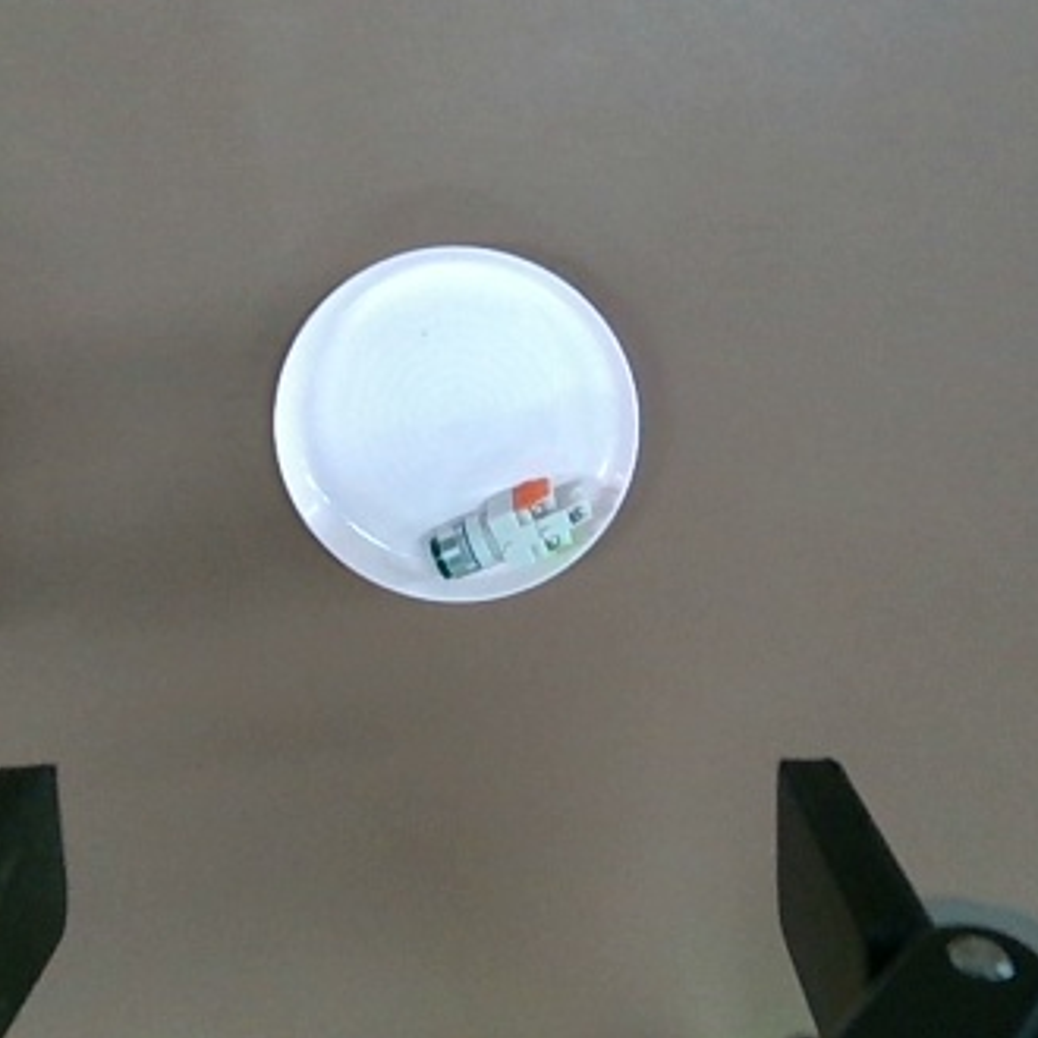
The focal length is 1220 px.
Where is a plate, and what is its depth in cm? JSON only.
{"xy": [454, 375], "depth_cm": 62.6}
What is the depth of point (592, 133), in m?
0.608
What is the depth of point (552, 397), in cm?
62.7
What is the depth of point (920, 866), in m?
0.671
